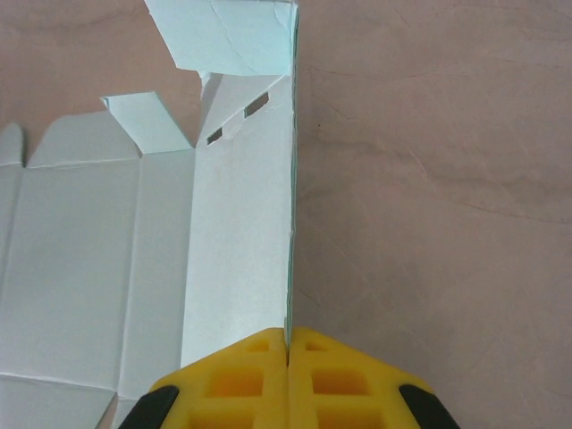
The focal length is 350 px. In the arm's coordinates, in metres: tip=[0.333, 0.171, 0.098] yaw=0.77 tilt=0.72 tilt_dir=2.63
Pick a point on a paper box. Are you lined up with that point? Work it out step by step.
Paper box: pixel (146, 240)
Where the gripper would land if it went straight down: (330, 324)
Gap right in the image ≈ -0.111 m
Gap up in the image ≈ 0.048 m
Image right, in the arm's axes = (cos(yaw), sin(yaw)) = (cos(0.77), sin(0.77)) = (0.718, 0.696)
Image up, in the arm's axes = (-sin(yaw), cos(yaw)) = (-0.696, 0.718)
Move = gap right * image right + gap up * image up = -0.111 * (0.718, 0.696) + 0.048 * (-0.696, 0.718) = (-0.113, -0.043) m
Goal = tip + move = (0.333, 0.171) + (-0.113, -0.043) = (0.220, 0.128) m
Length of the move = sqrt((-0.113)^2 + (-0.043)^2) = 0.121 m
Lined up (within 0.02 m)? 0.121 >= 0.02, so no
